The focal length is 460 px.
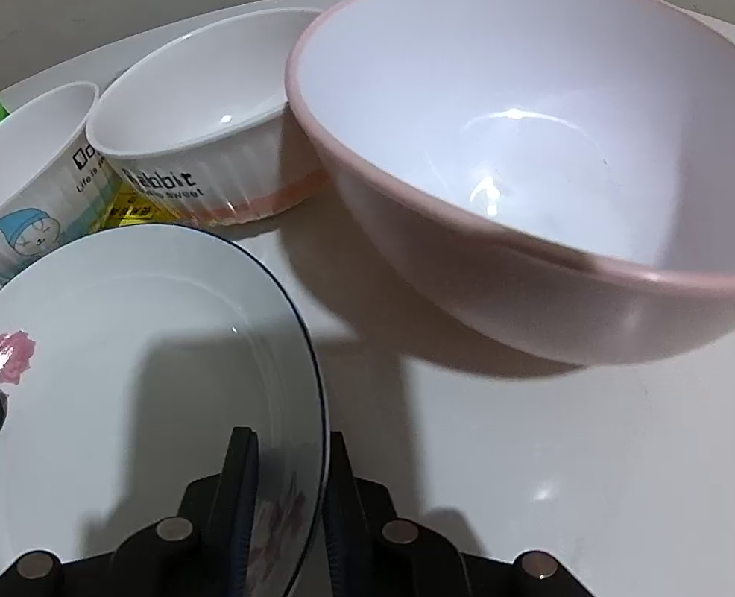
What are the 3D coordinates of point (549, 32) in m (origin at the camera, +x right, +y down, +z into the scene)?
(0.074, -0.101, 0.145)

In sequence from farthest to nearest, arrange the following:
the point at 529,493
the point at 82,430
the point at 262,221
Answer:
1. the point at 262,221
2. the point at 82,430
3. the point at 529,493

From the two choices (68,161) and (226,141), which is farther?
(68,161)

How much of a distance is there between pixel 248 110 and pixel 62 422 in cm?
17.2

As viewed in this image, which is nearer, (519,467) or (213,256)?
(519,467)

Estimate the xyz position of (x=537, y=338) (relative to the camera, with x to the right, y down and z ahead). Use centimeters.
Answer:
(3.5, 0.8, 9.0)

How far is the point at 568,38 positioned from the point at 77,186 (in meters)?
0.206

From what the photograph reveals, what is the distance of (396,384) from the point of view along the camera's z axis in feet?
0.462

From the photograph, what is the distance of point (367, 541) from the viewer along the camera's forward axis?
0.076m

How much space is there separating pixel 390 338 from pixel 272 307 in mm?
40

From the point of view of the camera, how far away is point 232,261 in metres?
0.146

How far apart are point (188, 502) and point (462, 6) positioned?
17.6 cm

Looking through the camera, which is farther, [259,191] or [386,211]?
[259,191]

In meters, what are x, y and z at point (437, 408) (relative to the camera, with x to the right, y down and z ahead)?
(0.022, 0.033, 0.134)

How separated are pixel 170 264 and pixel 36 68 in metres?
1.275

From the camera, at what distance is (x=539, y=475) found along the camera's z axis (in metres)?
0.119

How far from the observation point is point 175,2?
82.7cm

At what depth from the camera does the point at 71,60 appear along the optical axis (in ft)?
1.390

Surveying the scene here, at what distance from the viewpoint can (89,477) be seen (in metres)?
0.133

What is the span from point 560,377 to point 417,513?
0.061 meters

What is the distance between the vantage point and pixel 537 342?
9.1 centimetres

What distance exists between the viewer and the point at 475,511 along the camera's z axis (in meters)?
0.115

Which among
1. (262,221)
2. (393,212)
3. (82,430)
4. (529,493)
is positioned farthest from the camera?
(262,221)
